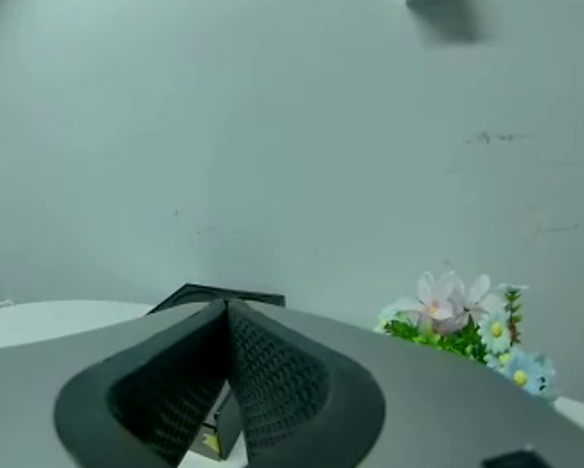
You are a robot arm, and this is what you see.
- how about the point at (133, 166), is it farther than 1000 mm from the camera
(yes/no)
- No.
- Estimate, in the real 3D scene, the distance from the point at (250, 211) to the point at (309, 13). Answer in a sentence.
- The straight-line distance between the point at (250, 211) and the point at (309, 13) is 365 mm.
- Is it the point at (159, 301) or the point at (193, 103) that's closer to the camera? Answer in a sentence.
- When the point at (159, 301) and the point at (193, 103) are compared by distance to the camera, the closer is the point at (193, 103).
